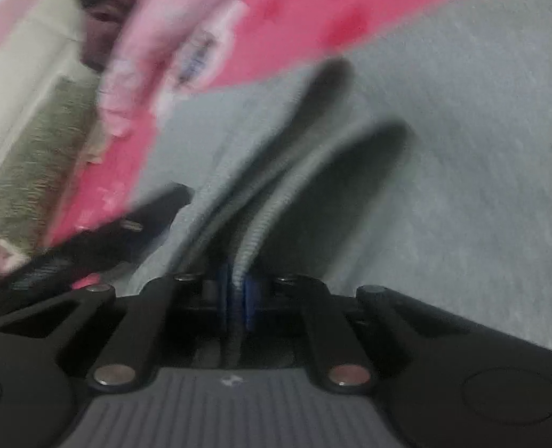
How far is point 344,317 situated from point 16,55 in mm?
1282

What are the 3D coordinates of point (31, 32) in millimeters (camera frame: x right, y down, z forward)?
(-763, -583, 972)

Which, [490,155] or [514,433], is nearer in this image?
[514,433]

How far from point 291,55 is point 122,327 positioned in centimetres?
32.7

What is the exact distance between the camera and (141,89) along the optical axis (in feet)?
2.29

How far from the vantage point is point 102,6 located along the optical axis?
90.4 centimetres

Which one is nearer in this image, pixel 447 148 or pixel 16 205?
pixel 447 148

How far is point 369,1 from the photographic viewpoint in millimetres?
282

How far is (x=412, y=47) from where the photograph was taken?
0.625 feet

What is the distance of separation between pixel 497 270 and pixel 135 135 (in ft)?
2.10

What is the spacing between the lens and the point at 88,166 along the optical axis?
0.83 metres

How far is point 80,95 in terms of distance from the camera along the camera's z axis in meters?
0.82

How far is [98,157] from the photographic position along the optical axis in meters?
0.81

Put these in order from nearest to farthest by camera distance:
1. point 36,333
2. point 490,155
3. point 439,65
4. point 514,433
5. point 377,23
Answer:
point 514,433, point 36,333, point 490,155, point 439,65, point 377,23

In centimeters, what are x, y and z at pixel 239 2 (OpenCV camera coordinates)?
(-5.3, -35.2, 56.7)

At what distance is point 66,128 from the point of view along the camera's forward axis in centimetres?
78.3

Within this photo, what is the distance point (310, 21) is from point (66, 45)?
40.72 inches

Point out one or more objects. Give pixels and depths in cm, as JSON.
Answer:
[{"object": "grey garment", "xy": [518, 157], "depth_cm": 12.9}]
